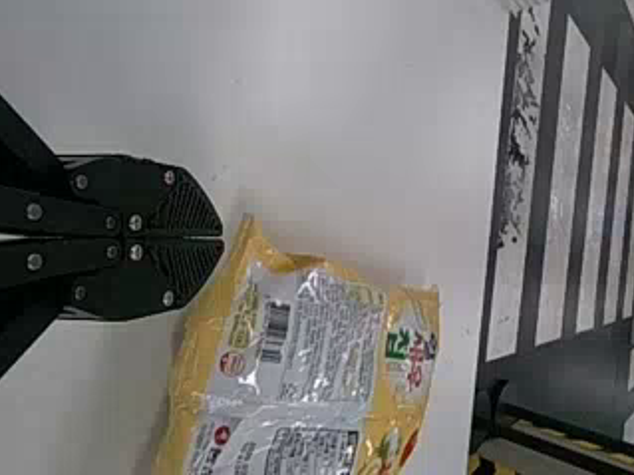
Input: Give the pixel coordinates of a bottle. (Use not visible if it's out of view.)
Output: not visible
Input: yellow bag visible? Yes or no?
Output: yes
